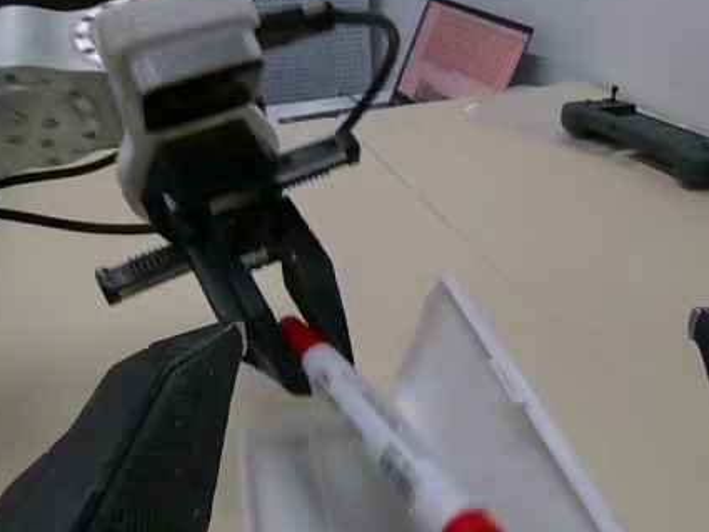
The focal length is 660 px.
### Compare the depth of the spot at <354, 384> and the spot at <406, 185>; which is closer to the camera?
spot at <354, 384>

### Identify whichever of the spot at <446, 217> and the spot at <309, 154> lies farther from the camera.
spot at <446, 217>

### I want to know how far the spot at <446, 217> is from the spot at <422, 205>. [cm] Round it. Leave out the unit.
3

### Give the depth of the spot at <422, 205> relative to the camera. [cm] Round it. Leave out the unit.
66

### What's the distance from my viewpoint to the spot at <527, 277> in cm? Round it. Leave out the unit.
54

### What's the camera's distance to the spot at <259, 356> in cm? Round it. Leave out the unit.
25

